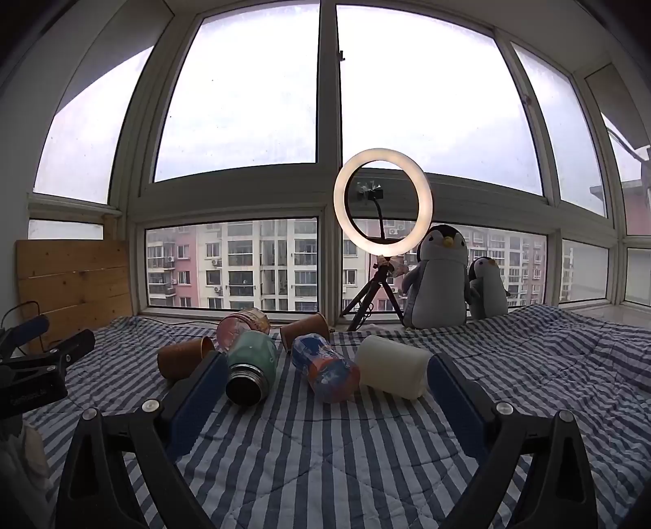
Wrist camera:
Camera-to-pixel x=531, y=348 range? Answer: 0.39 metres
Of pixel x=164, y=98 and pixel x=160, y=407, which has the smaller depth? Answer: Pixel x=160, y=407
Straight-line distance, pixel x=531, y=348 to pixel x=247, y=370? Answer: 0.55 metres
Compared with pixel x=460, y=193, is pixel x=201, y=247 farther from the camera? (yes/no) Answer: Yes
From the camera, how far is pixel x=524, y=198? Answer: 0.65 metres
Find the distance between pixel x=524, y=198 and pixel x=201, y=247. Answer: 1.13 metres
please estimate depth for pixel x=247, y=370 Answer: 0.28 metres
